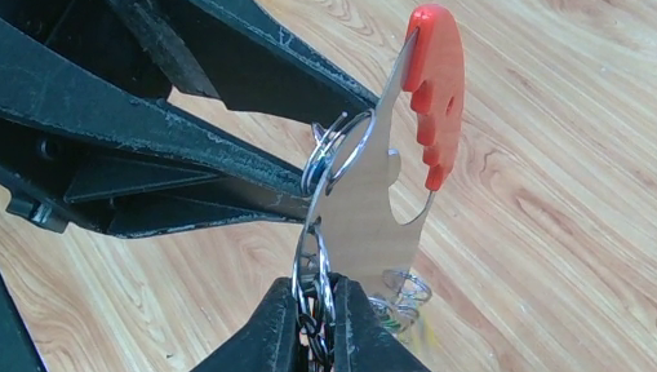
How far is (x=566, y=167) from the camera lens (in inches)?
17.11

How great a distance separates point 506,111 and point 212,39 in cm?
36.6

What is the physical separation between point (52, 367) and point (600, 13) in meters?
0.55

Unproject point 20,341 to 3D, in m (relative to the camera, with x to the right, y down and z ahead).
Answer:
(-0.233, 0.117, 0.402)

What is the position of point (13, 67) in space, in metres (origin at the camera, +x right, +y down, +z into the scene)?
(-0.064, -0.024, 0.112)

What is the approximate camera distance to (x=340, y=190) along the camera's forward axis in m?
0.14

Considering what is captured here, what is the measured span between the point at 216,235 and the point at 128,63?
0.914 ft

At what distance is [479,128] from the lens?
0.46 m

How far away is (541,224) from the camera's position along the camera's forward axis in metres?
0.41

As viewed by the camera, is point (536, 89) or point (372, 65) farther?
point (372, 65)

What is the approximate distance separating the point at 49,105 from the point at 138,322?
322mm

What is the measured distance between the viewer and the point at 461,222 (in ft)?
1.38

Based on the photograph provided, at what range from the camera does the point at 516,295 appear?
15.18 inches

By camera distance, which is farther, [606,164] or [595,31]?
[595,31]

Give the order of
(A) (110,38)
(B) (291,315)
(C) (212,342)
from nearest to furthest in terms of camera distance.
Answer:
(B) (291,315), (A) (110,38), (C) (212,342)

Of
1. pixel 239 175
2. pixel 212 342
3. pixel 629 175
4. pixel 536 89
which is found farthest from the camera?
pixel 536 89

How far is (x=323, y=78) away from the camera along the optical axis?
0.15 metres

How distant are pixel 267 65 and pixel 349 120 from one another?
26mm

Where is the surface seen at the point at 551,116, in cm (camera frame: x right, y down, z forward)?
(18.2, -5.6, 46.0)

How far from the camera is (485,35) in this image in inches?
20.15

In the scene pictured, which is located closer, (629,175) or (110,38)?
(110,38)

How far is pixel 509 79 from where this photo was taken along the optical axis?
0.48 m

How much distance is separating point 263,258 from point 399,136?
0.496 feet
